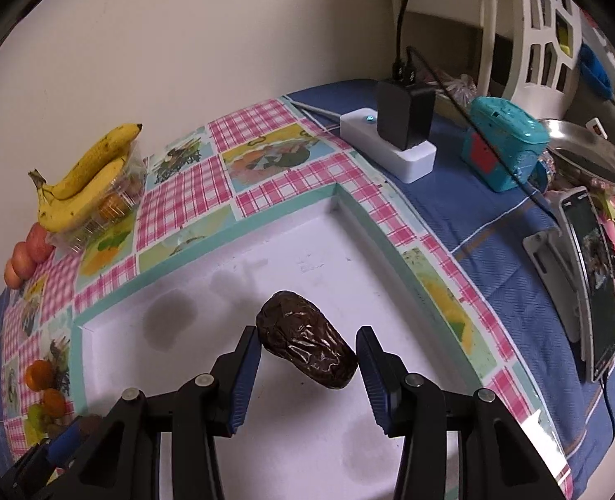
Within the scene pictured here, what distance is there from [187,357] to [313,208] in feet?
0.50

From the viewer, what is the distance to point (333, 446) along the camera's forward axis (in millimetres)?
117

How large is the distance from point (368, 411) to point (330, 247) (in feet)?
0.40

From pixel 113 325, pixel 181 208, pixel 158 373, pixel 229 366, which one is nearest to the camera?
pixel 229 366

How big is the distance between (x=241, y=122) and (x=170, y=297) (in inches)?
11.29

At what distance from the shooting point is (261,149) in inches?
11.69

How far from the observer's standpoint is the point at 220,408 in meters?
0.06

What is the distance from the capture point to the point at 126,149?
0.28 m

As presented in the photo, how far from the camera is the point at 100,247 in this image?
252 millimetres

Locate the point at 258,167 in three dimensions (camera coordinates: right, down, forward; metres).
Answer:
(-0.052, -0.089, 0.259)

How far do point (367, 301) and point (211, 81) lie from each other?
0.41 m

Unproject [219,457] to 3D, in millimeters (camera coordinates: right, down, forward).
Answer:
(-59, 136, 118)

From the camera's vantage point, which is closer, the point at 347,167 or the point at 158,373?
the point at 158,373

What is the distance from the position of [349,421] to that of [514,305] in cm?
15.1

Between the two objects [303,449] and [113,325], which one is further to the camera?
[113,325]

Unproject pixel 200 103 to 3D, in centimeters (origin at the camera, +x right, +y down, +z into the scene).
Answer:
(-18.0, -25.1, 35.0)

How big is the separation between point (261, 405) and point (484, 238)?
0.22 metres

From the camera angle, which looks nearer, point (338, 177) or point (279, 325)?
point (279, 325)

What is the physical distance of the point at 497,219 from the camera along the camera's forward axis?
18.8 centimetres

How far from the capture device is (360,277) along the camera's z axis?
7.01 inches

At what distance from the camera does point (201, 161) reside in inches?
12.34

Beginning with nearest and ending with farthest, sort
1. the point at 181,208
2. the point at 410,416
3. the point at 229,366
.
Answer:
1. the point at 410,416
2. the point at 229,366
3. the point at 181,208

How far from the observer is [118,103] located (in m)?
0.28
